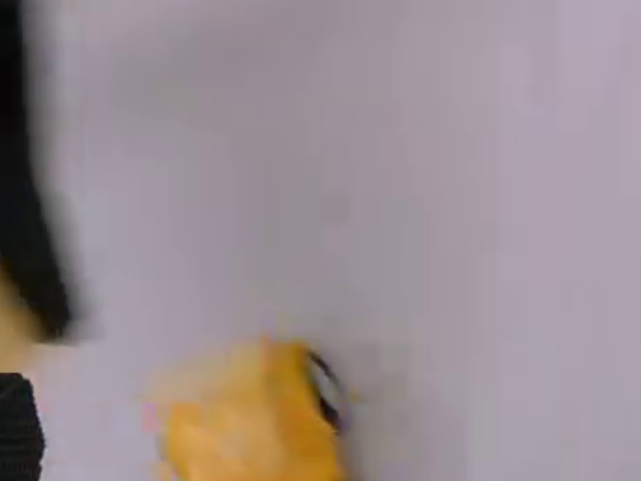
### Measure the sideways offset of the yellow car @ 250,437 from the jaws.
Left by 4.4 centimetres

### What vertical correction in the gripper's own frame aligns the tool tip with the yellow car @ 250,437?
Down by 11.8 centimetres

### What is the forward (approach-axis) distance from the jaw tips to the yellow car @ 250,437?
10.2 centimetres

